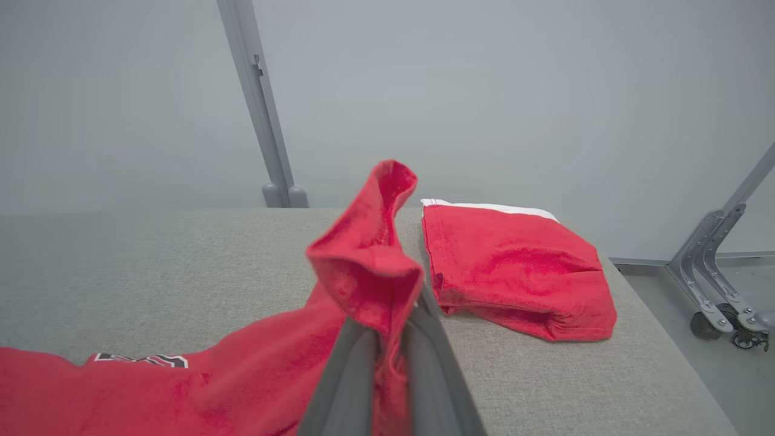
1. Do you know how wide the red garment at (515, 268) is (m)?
0.154m.
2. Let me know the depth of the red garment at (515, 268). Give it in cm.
26.4cm.
